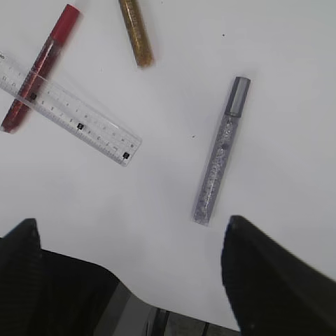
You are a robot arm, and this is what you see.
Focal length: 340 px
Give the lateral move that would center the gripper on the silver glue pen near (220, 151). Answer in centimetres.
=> 8 cm to the right.
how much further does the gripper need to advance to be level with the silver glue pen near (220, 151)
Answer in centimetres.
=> Approximately 16 cm.
